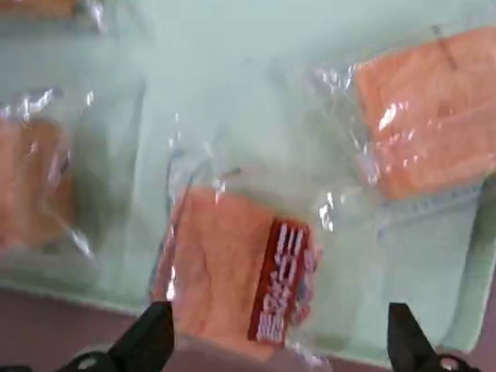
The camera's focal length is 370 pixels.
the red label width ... 1.9 cm.
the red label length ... 6.1 cm.
